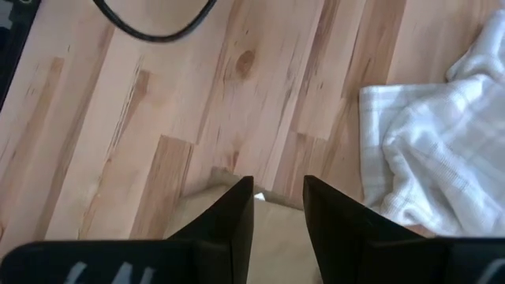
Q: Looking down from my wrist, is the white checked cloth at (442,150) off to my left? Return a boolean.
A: False
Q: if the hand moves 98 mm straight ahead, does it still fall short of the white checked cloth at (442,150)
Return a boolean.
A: True
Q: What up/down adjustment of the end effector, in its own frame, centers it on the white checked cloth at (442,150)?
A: Down 36 mm
